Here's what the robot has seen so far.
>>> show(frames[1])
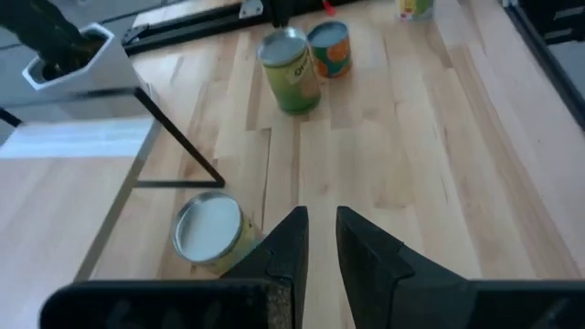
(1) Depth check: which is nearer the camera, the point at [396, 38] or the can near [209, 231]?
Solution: the can near [209, 231]
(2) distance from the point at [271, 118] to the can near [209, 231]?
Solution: 23.1 cm
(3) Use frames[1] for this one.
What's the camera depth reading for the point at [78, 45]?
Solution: 41.5 cm
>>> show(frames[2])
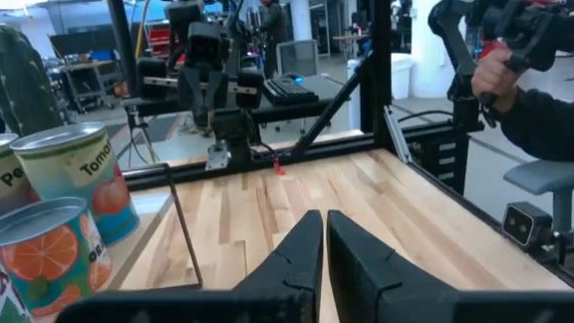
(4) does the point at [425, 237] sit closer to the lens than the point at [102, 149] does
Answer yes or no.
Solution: no
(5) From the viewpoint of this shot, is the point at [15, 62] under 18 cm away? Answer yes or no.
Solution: no
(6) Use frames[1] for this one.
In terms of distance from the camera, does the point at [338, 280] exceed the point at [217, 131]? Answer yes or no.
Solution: no
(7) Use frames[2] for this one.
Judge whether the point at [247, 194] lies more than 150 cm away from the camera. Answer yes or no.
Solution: no
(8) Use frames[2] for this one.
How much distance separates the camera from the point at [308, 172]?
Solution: 73.5 cm
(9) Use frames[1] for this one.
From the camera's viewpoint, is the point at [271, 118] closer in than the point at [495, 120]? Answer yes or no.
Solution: no
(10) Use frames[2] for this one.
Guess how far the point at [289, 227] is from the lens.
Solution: 53.8 cm
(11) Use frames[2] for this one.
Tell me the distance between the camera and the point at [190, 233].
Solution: 55.7 cm
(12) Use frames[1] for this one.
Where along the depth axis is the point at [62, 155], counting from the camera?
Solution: 28.9 cm
